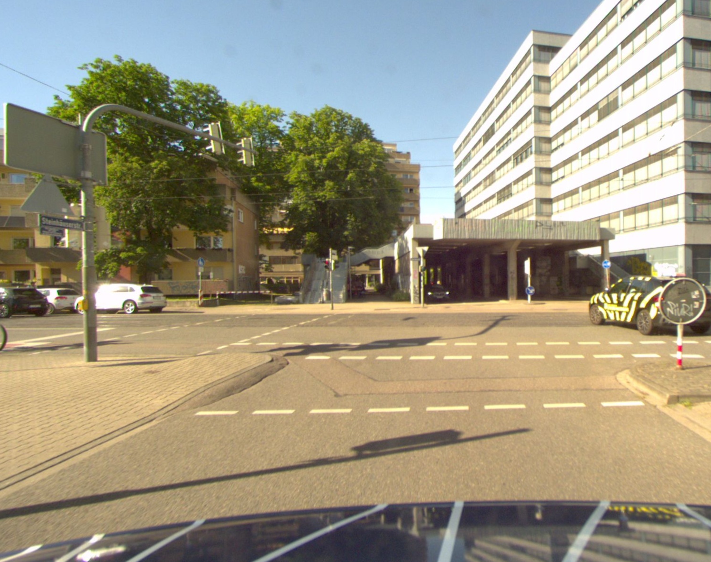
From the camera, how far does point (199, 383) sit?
25.5ft

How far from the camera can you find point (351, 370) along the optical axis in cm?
827

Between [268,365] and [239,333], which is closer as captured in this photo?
[268,365]

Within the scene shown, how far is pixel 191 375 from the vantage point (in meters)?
8.42

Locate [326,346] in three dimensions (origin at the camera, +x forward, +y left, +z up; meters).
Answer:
(11.27, 0.60, -1.65)

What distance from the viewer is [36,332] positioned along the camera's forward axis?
1836cm

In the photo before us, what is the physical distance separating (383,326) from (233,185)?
36201 mm

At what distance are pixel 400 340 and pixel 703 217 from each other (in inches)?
1132

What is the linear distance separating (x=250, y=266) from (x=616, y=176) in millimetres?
36889

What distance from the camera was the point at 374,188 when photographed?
4992cm

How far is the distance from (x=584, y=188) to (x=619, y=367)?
1630 inches

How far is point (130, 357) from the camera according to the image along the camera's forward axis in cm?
1136

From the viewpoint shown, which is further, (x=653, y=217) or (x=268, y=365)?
(x=653, y=217)

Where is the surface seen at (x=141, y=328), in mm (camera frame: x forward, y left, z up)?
(17990, 7357, -1743)

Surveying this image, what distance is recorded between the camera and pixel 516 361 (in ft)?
26.6

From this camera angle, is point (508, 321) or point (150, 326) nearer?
point (508, 321)

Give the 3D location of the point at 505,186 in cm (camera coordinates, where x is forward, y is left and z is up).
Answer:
(6066, -2231, 1399)

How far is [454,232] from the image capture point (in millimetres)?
29944

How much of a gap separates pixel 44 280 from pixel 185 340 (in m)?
35.1

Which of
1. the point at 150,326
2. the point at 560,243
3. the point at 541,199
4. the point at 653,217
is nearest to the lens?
the point at 150,326

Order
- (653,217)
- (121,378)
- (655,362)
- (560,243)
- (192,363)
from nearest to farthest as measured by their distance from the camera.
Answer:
1. (655,362)
2. (121,378)
3. (192,363)
4. (653,217)
5. (560,243)

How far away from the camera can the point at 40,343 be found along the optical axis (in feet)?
48.6

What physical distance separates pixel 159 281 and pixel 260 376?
117 ft
